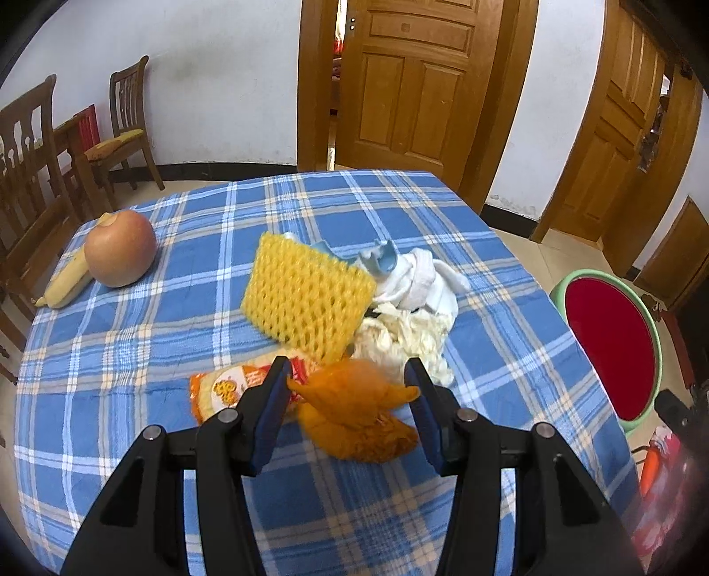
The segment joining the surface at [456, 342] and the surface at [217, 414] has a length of 16.4 centimetres.
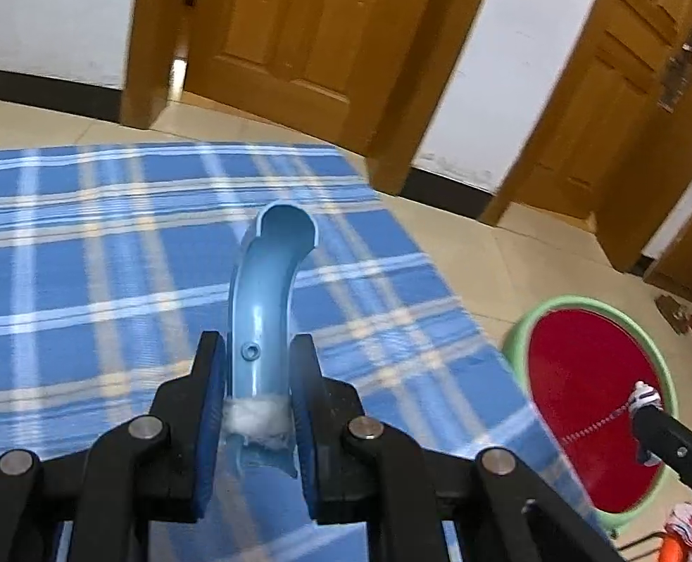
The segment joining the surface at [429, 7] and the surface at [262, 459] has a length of 142.1 centimetres.
